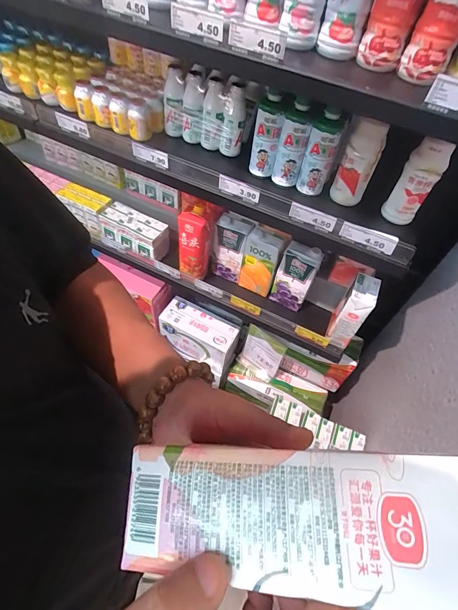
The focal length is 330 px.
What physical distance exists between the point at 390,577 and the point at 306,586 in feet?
0.119

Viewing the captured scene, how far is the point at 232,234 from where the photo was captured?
0.854 m

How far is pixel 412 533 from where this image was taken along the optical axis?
14.6 cm

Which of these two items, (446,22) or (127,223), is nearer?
(446,22)

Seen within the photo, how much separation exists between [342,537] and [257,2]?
25.76 inches

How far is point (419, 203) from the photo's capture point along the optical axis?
61.4 centimetres

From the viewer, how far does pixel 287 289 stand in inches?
35.05

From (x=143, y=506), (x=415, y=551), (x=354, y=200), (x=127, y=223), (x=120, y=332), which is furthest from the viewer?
(x=127, y=223)

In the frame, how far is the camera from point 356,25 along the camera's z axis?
1.509 ft

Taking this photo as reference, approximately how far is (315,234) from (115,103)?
0.522 metres

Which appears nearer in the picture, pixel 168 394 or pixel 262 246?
pixel 168 394

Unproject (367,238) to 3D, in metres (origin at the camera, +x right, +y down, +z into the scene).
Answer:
(0.255, -0.124, 0.599)

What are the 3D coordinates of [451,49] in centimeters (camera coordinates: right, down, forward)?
(29.3, -33.7, 41.5)

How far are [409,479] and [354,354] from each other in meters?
0.957

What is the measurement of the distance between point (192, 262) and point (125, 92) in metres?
0.421

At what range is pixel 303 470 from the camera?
166mm

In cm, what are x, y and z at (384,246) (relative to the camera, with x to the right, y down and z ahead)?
(28.4, -10.9, 59.3)

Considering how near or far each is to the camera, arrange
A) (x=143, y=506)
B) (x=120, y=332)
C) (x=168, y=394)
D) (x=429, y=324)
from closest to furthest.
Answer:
(x=143, y=506)
(x=168, y=394)
(x=120, y=332)
(x=429, y=324)

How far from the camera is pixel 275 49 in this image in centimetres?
45.0

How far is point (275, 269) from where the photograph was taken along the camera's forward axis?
87.0cm

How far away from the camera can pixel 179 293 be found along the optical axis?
3.835ft

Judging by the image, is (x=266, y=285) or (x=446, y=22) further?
(x=266, y=285)

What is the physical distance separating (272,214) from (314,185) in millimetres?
109
